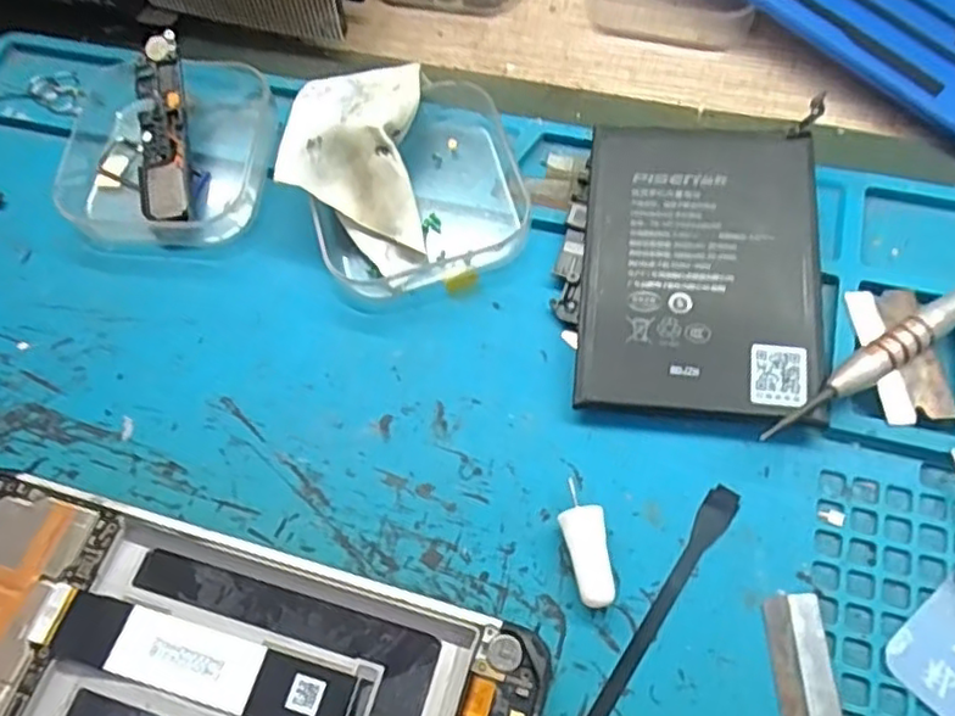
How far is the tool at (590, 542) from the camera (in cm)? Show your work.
Edge pixels: (569, 477), (607, 607)
Real size across the view ≈ 3.3 cm
Size in the image = √((607 − 569)² + (607 − 477)²) = 135 px
Focal length ≈ 750 px
Depth = focal length × real size ÷ size in the image = 750 × 3.3 ÷ 135 = 18.3 cm
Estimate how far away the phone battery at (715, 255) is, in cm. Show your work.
Edge pixels: (698, 130), (698, 412)
Real size across the view ≈ 7.9 cm
Size in the image = 412 − 130 = 282 px
Depth = focal length × real size ÷ size in the image = 750 × 7.9 ÷ 282 = 21.0 cm
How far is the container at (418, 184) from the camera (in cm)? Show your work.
Edge pixels: (272, 179), (522, 179)
Real size across the view ≈ 7.5 cm
Size in the image = 522 − 272 = 250 px
Depth = focal length × real size ÷ size in the image = 750 × 7.5 ÷ 250 = 22.5 cm
